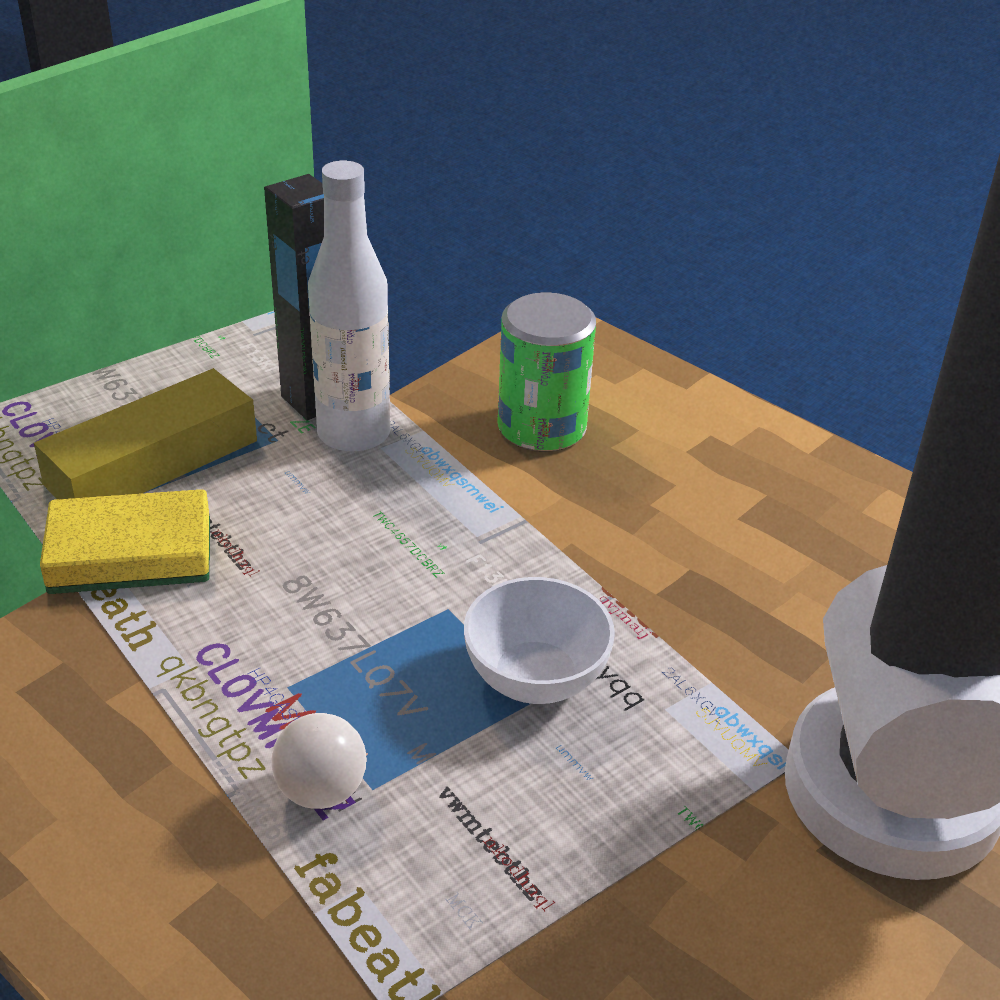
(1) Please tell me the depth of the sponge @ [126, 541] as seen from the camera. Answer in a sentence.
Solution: The sponge @ [126, 541] lies at roughly 0.982 m from the camera.
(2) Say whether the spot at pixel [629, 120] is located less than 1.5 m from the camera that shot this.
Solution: no
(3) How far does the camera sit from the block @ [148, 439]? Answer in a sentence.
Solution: Along the camera's viewing axis, the block @ [148, 439] is 1.054 m out.
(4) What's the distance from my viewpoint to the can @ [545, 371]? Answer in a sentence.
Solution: Seen from the camera, the can @ [545, 371] lies at a depth of 1.072 m.
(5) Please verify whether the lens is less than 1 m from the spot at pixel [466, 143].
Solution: no
